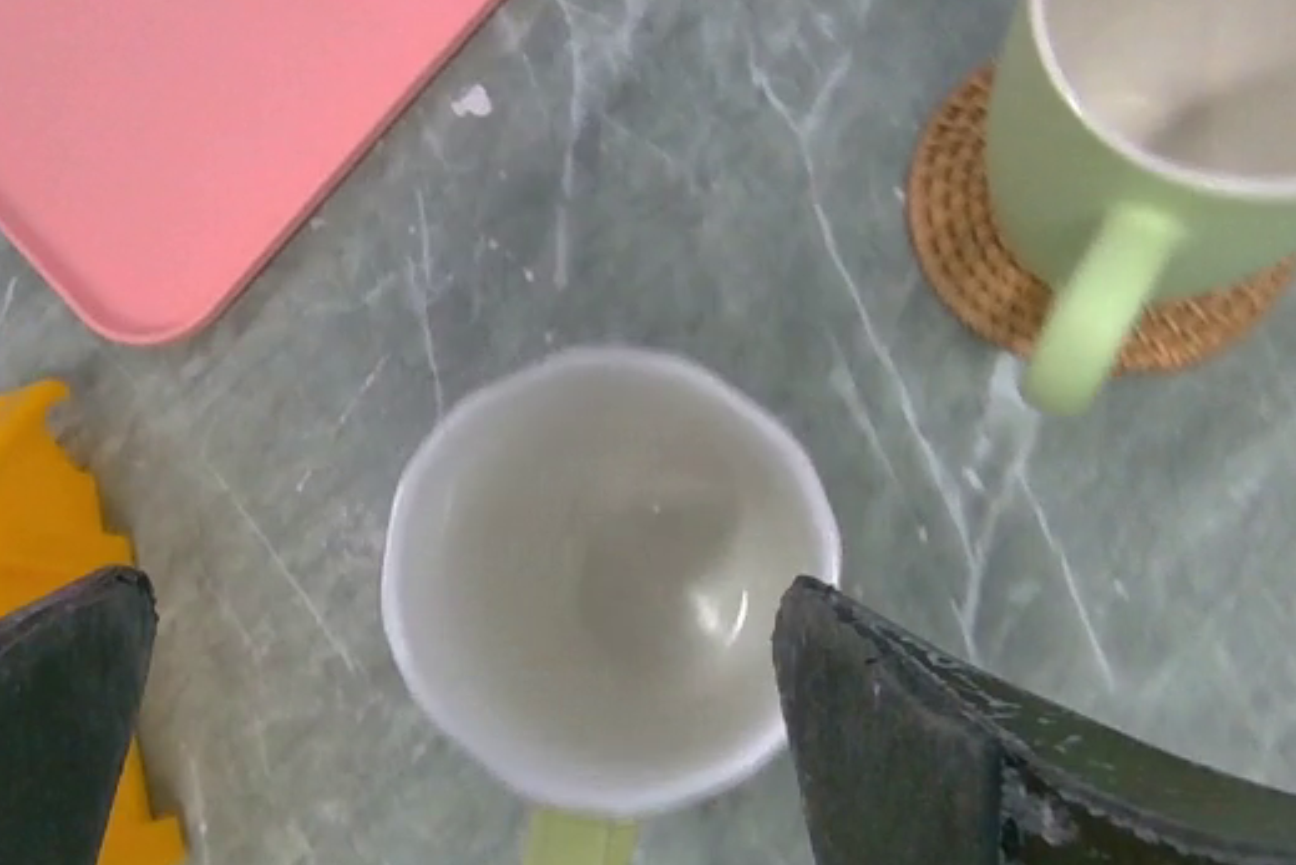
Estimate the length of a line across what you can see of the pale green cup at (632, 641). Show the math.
Actual span ≈ 7.7 cm
Endpoints: (437, 723), (839, 555)
Span in pixels = √((839 - 437)² + (723 - 555)²) = 436 px
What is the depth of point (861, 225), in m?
0.309
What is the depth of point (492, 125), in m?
0.343
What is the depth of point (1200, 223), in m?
0.197
